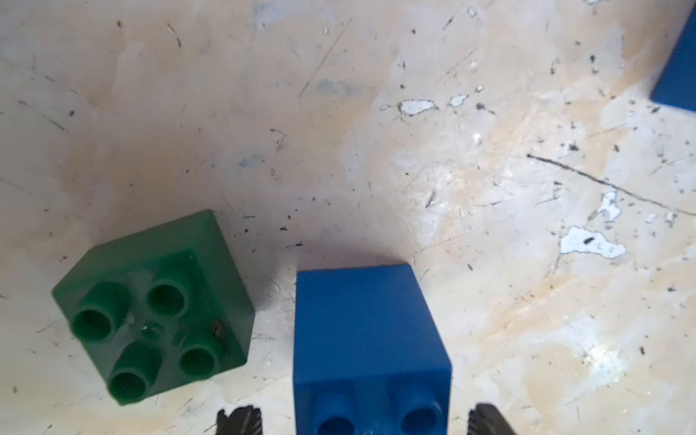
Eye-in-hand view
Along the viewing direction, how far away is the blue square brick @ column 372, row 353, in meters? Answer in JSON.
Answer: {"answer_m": 0.09}
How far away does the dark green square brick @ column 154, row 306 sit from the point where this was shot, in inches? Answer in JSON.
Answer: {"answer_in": 4}
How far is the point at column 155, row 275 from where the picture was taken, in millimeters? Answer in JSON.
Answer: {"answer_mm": 93}
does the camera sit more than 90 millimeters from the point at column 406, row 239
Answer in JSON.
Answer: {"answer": true}
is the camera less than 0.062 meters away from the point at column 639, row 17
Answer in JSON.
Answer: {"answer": false}
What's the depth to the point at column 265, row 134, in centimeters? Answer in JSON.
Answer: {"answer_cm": 10}
